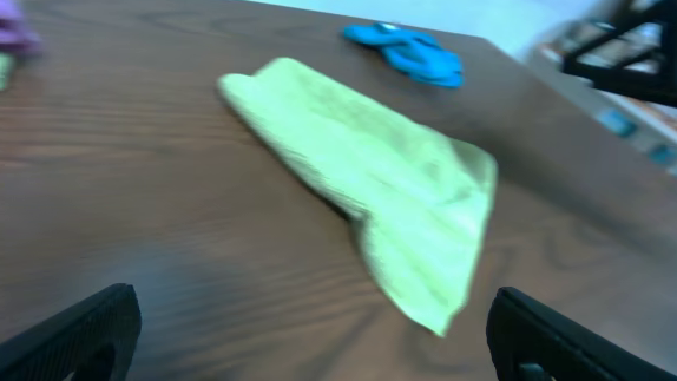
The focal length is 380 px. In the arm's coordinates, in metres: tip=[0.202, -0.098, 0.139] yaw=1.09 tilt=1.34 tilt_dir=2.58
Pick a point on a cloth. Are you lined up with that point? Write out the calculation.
Cloth: at (389, 197)
Going straight down, the gripper lands: below the picture
Gap right in the picture ≈ 0.133 m
Gap up in the picture ≈ 0.218 m
Picture right, in the arm's axes = (cos(yaw), sin(yaw)) = (cos(1.09), sin(1.09)) = (0.462, 0.887)
Picture up, in the arm's axes = (-sin(yaw), cos(yaw)) = (-0.887, 0.462)
Move = gap right × picture right + gap up × picture up = 0.133 × (0.462, 0.887) + 0.218 × (-0.887, 0.462) = (-0.132, 0.219) m
Goal = tip + move = (0.202, -0.098) + (-0.132, 0.219) = (0.070, 0.121) m
Length of the move = √((-0.132)² + 0.219²) = 0.256 m
Lined up (within 0.02 m)? 0.256 ≥ 0.02, so no
